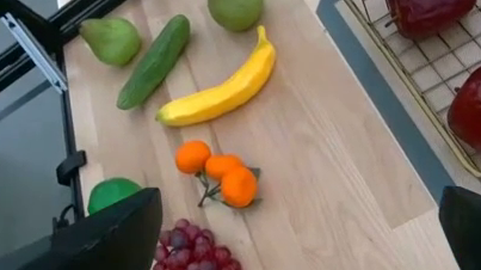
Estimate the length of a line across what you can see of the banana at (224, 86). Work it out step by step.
True size ≈ 16.4 cm
Edges: (178, 126), (273, 46)
Size in pixels = √((273 - 178)² + (126 - 46)²) = 124 px
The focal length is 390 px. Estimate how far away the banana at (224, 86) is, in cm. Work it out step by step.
Depth = focal length · true size / size in pixels = 390 · 16.4 / 124 = 51.6 cm
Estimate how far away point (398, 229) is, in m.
0.379
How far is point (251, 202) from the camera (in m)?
0.453
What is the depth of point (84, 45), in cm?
70.3
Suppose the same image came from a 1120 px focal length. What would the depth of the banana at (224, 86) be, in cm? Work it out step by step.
Depth = focal length · true size / size in pixels = 1120 · 16.4 / 124 = 148.1 cm
